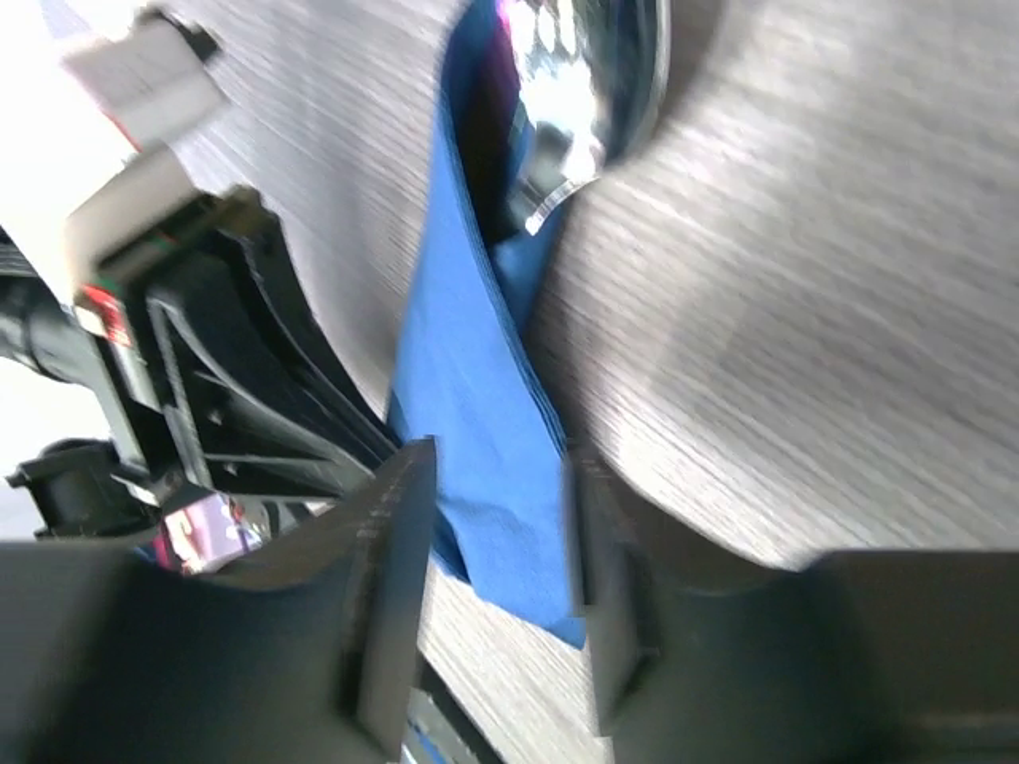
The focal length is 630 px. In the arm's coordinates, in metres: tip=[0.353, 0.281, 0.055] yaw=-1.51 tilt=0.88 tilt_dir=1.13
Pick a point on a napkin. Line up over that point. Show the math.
Napkin: at (468, 390)
Going straight down, the gripper lands at: (607, 398)
Gap right in the image ≈ -0.043 m
Gap up in the image ≈ -0.009 m
Image right, in the arm's axes = (cos(yaw), sin(yaw)) = (cos(-1.51), sin(-1.51)) = (0.061, -0.998)
Image up, in the arm's axes = (-sin(yaw), cos(yaw)) = (0.998, 0.061)
Move = gap right × image right + gap up × image up = -0.043 × (0.061, -0.998) + (-0.009) × (0.998, 0.061) = (-0.012, 0.042) m
Target = tip + move = (0.353, 0.281) + (-0.012, 0.042) = (0.341, 0.323) m
Distance to move = √((-0.012)² + 0.042²) = 0.044 m
Already lined up (within 0.02 m)? 0.044 ≥ 0.02, so no
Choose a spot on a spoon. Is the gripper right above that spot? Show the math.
Spoon: at (589, 56)
Going straight down, the gripper lands at: (607, 398)
Gap right in the image ≈ -0.001 m
Gap up in the image ≈ 0.085 m
Image right, in the arm's axes = (cos(yaw), sin(yaw)) = (cos(-1.51), sin(-1.51)) = (0.061, -0.998)
Image up, in the arm's axes = (-sin(yaw), cos(yaw)) = (0.998, 0.061)
Move = gap right × image right + gap up × image up = -0.001 × (0.061, -0.998) + 0.085 × (0.998, 0.061) = (0.085, 0.006) m
Target = tip + move = (0.353, 0.281) + (0.085, 0.006) = (0.438, 0.287) m
Distance to move = √(0.085² + 0.006²) = 0.085 m
Lined up (within 0.02 m)? 0.085 ≥ 0.02, so no
